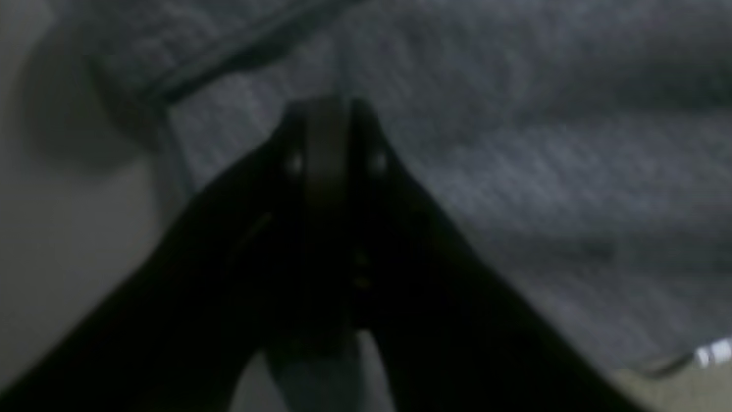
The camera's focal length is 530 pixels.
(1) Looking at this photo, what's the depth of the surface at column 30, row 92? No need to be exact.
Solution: 0.12 m
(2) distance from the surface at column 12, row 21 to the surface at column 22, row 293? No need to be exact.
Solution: 0.07 m
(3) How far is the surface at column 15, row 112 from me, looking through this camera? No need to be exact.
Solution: 0.12 m
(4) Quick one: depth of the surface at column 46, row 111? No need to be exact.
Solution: 0.12 m
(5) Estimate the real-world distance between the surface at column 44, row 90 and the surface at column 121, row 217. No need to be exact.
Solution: 0.04 m
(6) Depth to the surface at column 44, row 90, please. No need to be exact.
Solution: 0.12 m
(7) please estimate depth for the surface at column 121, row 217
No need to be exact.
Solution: 0.13 m
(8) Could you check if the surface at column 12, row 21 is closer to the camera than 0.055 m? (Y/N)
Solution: N
